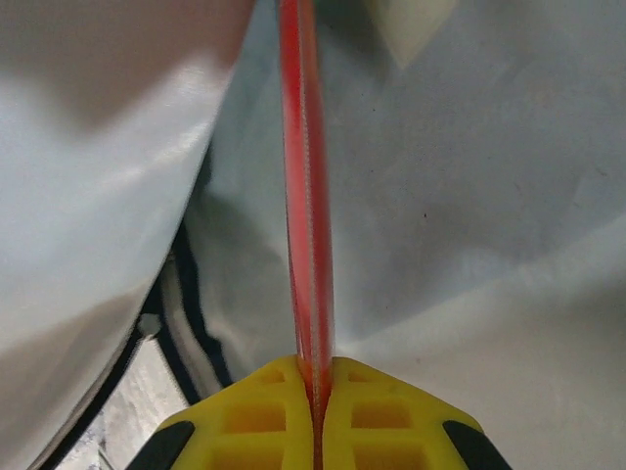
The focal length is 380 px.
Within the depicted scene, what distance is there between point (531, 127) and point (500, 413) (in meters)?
0.087

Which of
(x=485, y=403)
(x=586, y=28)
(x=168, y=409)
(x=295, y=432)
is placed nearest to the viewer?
(x=295, y=432)

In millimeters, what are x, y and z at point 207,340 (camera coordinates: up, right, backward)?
(-53, -54, -194)

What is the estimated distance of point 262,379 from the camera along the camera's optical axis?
0.080m

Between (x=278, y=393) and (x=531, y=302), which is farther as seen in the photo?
(x=531, y=302)

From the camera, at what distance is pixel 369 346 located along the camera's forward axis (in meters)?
0.158

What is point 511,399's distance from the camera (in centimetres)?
11.6

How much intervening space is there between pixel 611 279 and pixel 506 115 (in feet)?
0.167

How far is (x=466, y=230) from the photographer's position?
0.396ft

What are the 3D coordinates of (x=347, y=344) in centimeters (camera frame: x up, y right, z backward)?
(-4.8, 1.5, -16.7)

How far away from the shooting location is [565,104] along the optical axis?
0.097m

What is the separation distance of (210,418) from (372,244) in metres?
0.098

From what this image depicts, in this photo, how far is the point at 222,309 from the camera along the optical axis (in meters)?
0.203

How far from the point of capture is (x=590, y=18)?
0.296 feet

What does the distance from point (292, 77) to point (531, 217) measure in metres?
0.075

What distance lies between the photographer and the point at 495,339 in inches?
4.67

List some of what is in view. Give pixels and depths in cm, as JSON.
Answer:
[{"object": "red booklet", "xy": [305, 187], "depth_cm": 8.0}]

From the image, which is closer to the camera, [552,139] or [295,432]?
[295,432]
